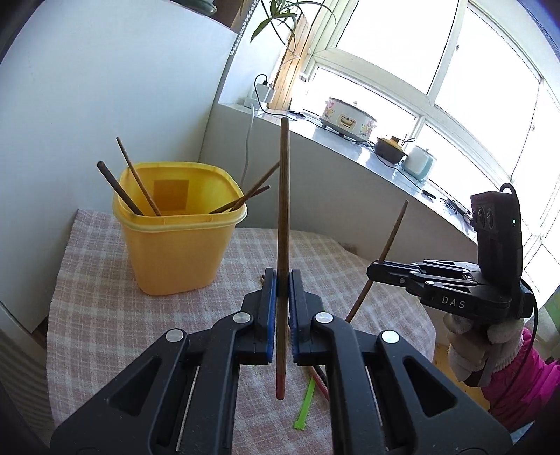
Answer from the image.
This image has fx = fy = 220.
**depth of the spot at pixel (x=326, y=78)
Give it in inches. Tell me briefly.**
Somewhere near 40.2 inches.

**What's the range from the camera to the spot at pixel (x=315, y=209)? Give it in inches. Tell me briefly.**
It's 21.5 inches away.

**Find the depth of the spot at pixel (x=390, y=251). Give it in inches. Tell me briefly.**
Depth: 21.0 inches.

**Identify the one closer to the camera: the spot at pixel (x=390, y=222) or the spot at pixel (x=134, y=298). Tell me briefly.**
That would be the spot at pixel (x=134, y=298).

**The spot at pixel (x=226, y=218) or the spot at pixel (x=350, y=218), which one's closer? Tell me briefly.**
Going with the spot at pixel (x=226, y=218).

